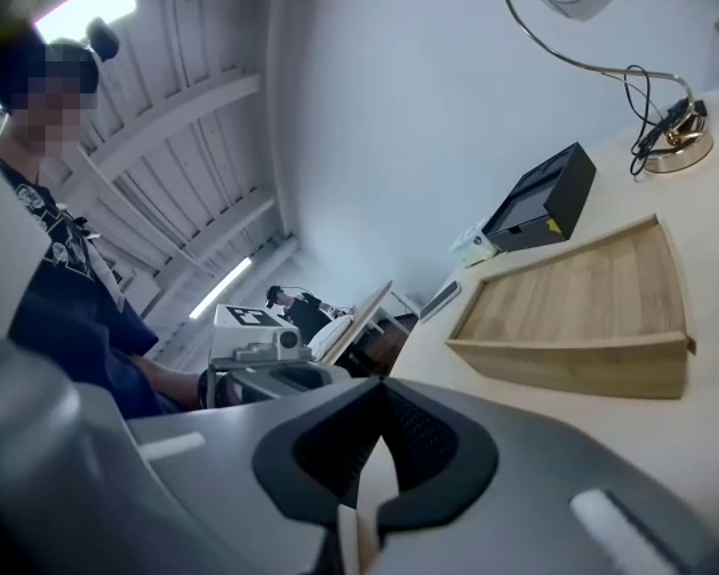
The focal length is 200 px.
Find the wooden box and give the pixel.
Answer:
[584, 303]

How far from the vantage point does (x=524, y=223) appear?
0.303 metres

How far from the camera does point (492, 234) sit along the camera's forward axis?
1.347 feet

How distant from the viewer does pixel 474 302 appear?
261 mm

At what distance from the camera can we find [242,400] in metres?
0.140

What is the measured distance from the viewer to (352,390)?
90mm

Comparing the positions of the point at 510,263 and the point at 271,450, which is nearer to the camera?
the point at 271,450

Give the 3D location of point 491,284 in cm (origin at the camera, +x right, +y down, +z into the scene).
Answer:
(19.0, -0.3, 25.5)

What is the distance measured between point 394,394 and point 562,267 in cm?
22.2

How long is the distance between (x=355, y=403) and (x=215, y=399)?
157 millimetres

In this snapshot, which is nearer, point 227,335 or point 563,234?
point 227,335

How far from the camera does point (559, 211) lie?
237mm

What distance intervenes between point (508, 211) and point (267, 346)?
59.8 centimetres

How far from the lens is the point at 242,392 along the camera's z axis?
137 millimetres

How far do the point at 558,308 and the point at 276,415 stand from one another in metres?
0.230

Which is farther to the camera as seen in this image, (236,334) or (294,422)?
(236,334)

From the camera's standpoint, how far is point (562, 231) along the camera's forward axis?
0.238 meters

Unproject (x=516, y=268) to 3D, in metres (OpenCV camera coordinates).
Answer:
(0.201, -0.024, 0.213)
